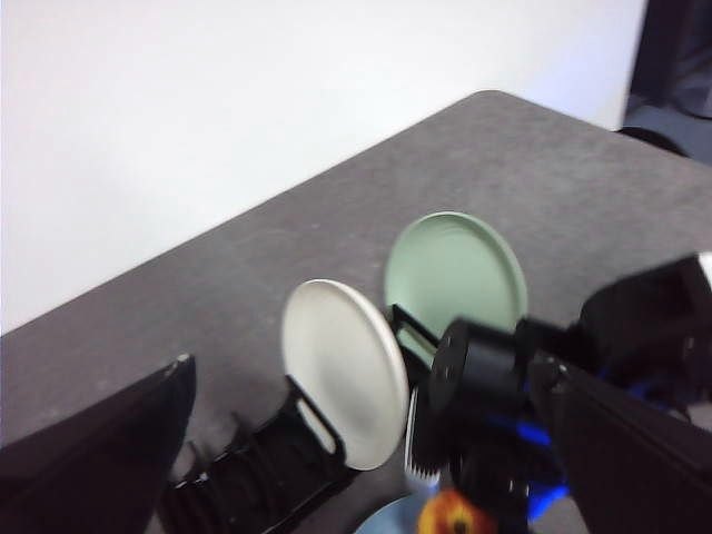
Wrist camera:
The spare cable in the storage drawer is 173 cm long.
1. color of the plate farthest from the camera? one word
Green
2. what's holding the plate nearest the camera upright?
It's standing in a black dish rack.
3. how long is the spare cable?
173 cm
4. What planar move lines the claw up with the cream-white plate at [344, 374], no forward motion, in inches? Digits only. Count right and down as positive.
[-0.9, 9.2]
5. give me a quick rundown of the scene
A dark grey tabletop with a white surface behind it, and two plates standing upright near the middle by a black rack. A black robot arm or gripper reaches in from the right, and there's a blue dish with something orange at the bottom edge. Dark gripper fingers show at both lower corners.
